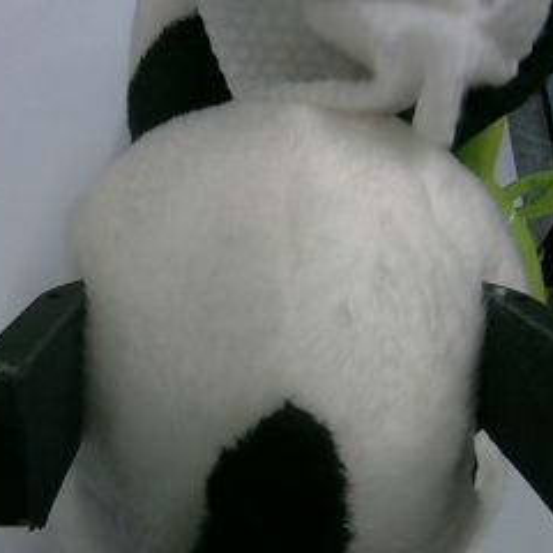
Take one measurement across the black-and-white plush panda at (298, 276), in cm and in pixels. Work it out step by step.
Actual size ≈ 8.5 cm
Edges: (84, 276), (524, 276)
Apparent size = 524 - 84 = 440 px
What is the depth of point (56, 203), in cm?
23.9
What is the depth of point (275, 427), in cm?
6.6
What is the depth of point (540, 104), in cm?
126.4
